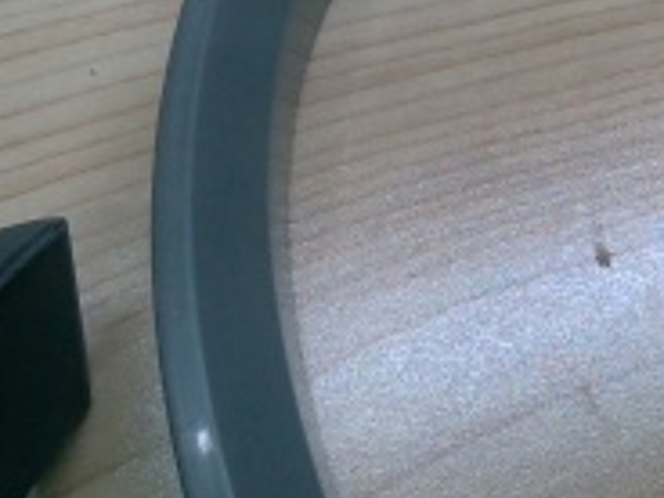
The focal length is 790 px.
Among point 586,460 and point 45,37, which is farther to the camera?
point 45,37

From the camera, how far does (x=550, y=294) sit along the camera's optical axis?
101mm

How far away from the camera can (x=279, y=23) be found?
95 mm

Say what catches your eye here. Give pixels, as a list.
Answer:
- grey ring (221, 254)

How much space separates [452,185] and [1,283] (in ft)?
0.195

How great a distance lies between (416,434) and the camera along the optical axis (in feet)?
0.312

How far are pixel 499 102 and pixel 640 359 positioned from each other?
1.63 inches

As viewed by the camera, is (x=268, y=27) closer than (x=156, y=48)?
Yes

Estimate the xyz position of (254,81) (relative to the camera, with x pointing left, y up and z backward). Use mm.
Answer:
(9, 20, -92)

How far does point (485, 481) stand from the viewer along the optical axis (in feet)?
0.303

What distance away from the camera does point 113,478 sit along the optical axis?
96mm

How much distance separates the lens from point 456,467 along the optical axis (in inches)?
3.67

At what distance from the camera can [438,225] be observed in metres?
0.106

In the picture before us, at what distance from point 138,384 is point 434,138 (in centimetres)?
5.2

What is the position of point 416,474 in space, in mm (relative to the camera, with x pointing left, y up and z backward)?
(-10, -27, -93)

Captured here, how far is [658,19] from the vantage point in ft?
0.384
